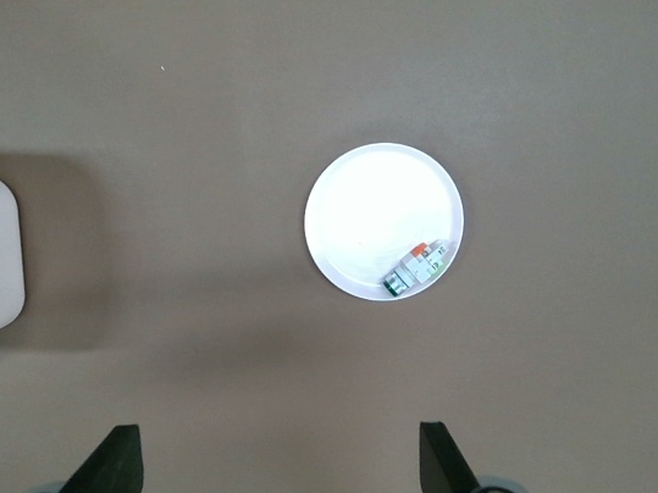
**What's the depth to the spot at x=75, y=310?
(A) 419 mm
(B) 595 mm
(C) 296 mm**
(B)

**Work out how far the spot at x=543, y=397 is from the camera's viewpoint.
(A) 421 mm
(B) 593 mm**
(B)

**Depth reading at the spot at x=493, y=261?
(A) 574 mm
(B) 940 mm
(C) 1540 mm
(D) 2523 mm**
(A)

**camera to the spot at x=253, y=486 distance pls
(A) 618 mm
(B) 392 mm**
(A)

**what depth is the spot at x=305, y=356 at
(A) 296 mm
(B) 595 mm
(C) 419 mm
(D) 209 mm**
(B)

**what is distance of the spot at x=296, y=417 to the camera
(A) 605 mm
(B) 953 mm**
(A)

